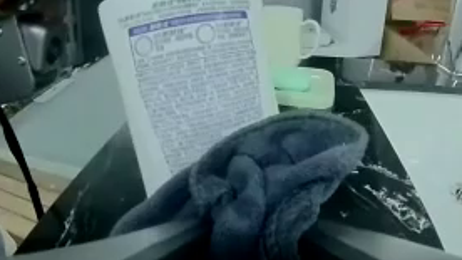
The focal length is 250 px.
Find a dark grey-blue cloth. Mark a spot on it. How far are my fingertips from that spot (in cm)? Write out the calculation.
Where the fingertips would meet: at (245, 214), depth: about 10.7 cm
Dark grey-blue cloth: at (261, 185), depth: about 8.9 cm
Forward = object depth - fingertip depth = 8.9 - 10.7 = -1.8 cm
Right of the fingertips: about 0.7 cm
Down from the fingertips: about -2.0 cm
Straight-line distance = sqrt(forward^2 + right^2 + down^2) = sqrt((-1.8)^2 + 0.7^2 + (-2.0)^2) = 2.8 cm
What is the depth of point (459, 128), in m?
0.340
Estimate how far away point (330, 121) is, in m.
0.099
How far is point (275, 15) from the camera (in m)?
0.365
